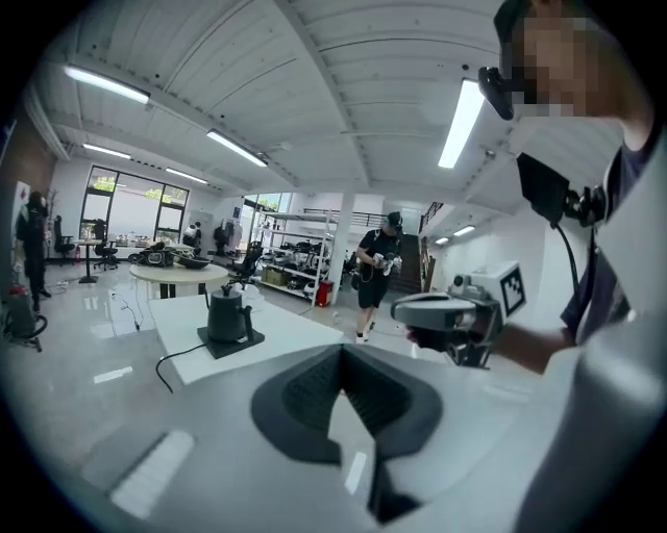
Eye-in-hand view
<question>What's the z-distance of the kettle located at [228, 315] from the camera?</question>
<answer>~0.42 meters</answer>
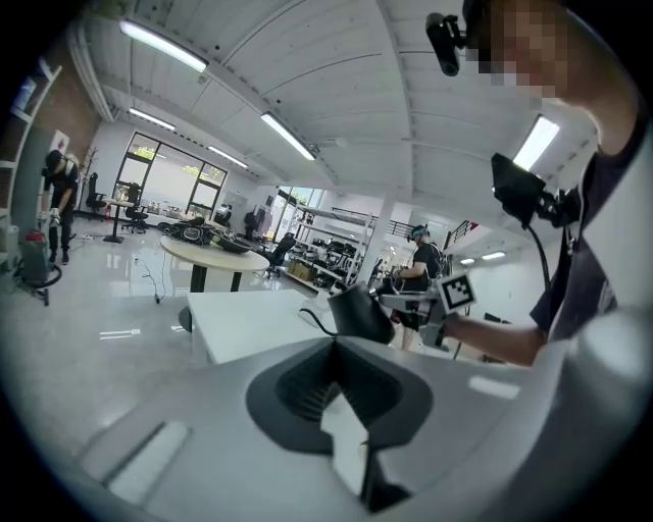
<question>What's the z-distance of the kettle located at [360, 313] from the camera?</question>
<answer>~0.32 meters</answer>
